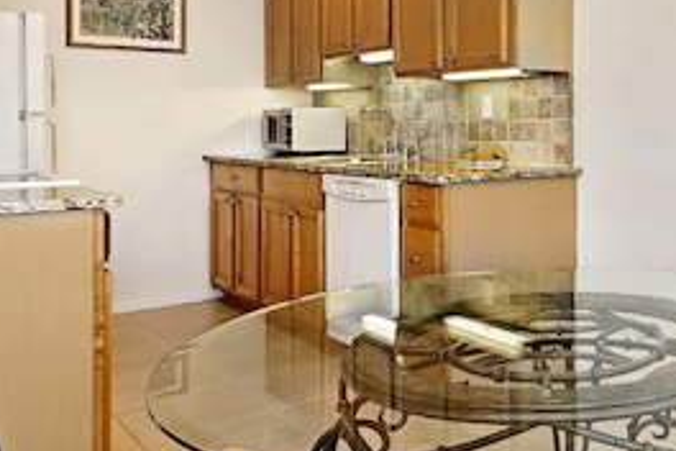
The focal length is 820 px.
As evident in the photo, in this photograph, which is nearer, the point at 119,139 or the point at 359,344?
the point at 359,344

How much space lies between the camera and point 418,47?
12.5ft

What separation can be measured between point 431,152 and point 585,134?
1.23 meters

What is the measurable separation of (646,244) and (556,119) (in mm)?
725

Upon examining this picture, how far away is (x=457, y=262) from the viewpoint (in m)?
3.24

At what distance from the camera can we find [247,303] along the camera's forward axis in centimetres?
497

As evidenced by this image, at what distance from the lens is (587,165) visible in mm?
3305

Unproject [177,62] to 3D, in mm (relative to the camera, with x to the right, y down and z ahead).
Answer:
(-923, -983, 5070)

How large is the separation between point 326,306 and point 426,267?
1.27 metres

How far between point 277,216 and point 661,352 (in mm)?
3094

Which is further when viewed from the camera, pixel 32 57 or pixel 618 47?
pixel 32 57

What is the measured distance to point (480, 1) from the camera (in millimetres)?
3379

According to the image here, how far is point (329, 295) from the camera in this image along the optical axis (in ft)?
7.31

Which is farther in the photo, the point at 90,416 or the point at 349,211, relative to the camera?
the point at 349,211

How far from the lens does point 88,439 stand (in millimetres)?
2419

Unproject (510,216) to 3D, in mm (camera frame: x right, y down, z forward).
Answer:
(703, -37, 3285)

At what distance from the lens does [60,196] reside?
2.44 metres

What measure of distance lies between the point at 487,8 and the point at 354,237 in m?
1.17

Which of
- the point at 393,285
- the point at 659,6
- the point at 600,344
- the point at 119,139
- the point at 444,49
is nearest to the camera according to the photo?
the point at 600,344

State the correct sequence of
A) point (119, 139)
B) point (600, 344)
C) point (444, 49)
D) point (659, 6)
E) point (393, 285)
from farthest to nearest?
point (119, 139), point (444, 49), point (659, 6), point (393, 285), point (600, 344)

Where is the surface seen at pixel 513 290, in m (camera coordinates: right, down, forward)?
(0.46, 0.17, 2.13)

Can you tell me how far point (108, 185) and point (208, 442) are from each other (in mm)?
3866
